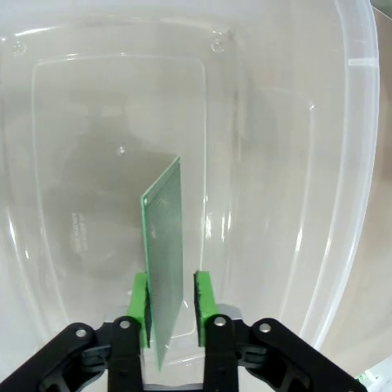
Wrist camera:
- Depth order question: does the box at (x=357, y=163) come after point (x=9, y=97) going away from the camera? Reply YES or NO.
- NO
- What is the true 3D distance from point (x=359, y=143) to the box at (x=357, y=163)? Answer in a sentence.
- In the real scene, point (x=359, y=143) and the box at (x=357, y=163) are separated by 10 millimetres, point to point.
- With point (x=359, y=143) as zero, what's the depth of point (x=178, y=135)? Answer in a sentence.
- Subtracting the depth of point (x=359, y=143) from that of point (x=178, y=135) gives 69 millimetres.
